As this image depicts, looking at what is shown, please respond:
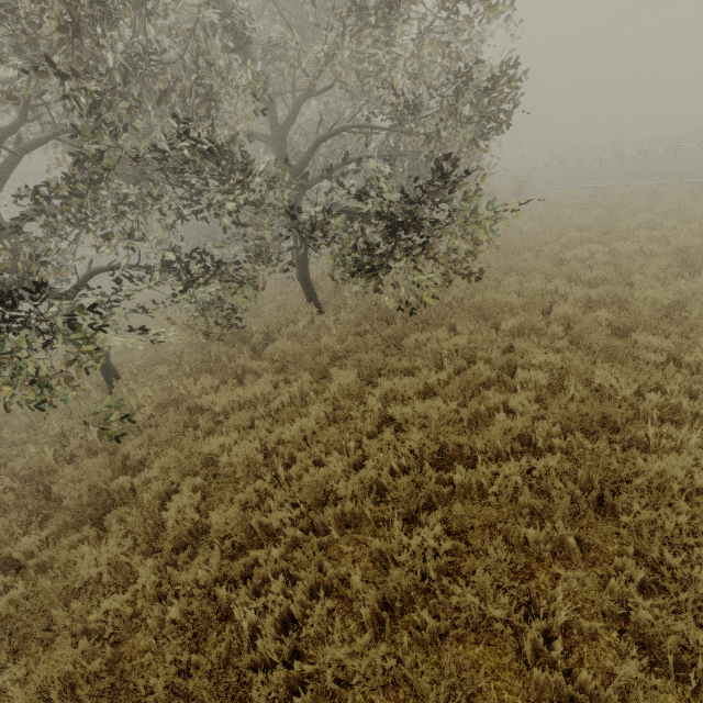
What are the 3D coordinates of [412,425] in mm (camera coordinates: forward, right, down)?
(5059, 877, 1067)

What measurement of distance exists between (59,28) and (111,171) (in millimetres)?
1567

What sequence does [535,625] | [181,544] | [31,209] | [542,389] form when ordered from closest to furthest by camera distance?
1. [535,625]
2. [181,544]
3. [542,389]
4. [31,209]

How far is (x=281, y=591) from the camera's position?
146 inches

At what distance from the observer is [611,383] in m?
5.06

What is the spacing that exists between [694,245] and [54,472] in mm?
15159

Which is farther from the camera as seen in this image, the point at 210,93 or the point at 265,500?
the point at 210,93

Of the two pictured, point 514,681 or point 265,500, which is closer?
point 514,681

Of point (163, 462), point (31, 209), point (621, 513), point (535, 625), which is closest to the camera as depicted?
point (535, 625)

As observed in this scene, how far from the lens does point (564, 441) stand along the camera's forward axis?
15.8 feet

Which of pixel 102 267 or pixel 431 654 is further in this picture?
pixel 102 267

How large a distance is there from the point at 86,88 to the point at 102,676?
6545 millimetres

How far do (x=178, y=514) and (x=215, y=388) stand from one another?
12.0 ft

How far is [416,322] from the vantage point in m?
9.24

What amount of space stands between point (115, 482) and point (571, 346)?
27.4 ft

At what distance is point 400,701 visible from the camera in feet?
9.51

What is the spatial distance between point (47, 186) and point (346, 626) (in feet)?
23.7

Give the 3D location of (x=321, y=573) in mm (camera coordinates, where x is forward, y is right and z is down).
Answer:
(3783, -325, 2394)

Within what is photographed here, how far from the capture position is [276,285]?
603 inches

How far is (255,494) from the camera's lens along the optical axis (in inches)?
183

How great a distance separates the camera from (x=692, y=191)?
45.6ft
